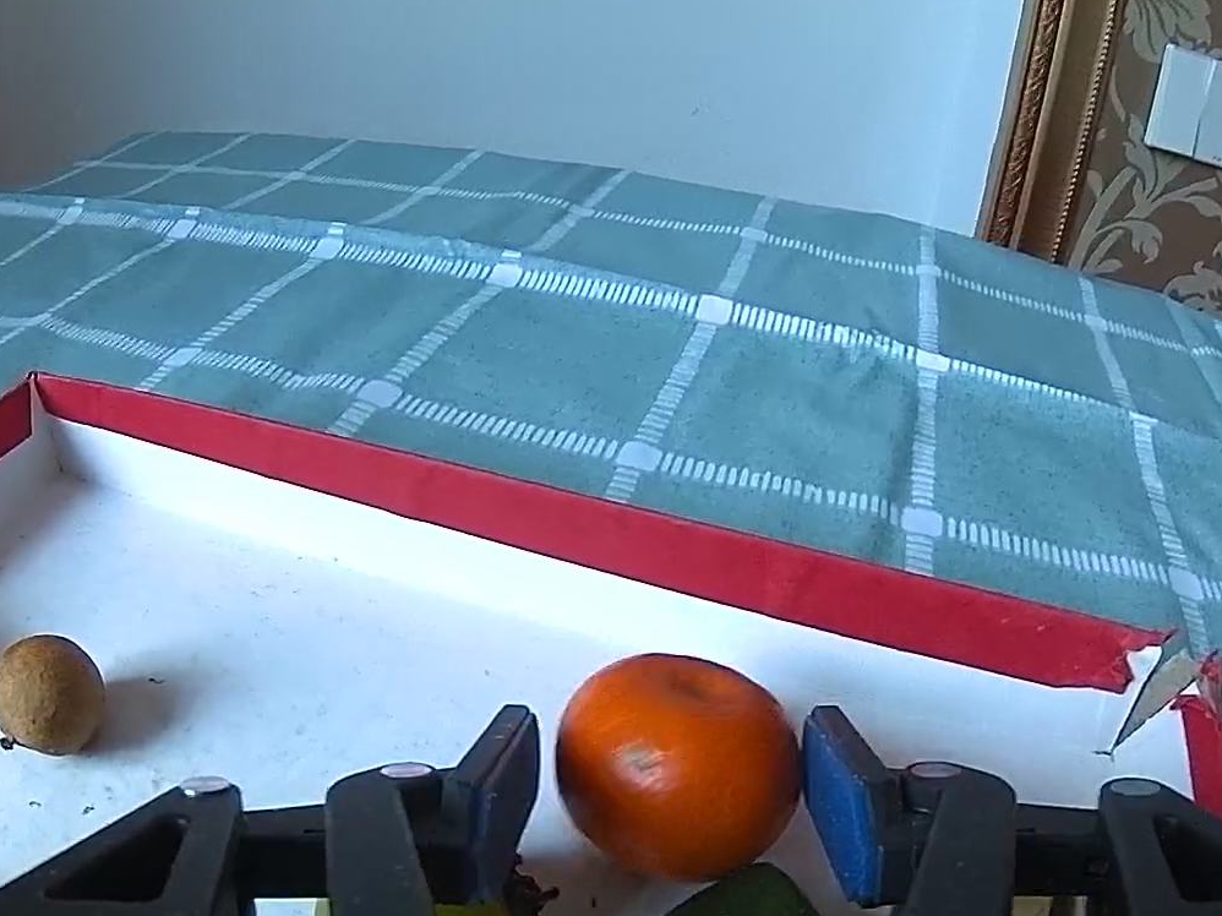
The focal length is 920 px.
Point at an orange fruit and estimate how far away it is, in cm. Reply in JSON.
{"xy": [674, 764], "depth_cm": 14.4}
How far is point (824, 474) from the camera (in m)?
0.285
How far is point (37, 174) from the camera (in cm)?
68.8
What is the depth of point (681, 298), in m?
0.370
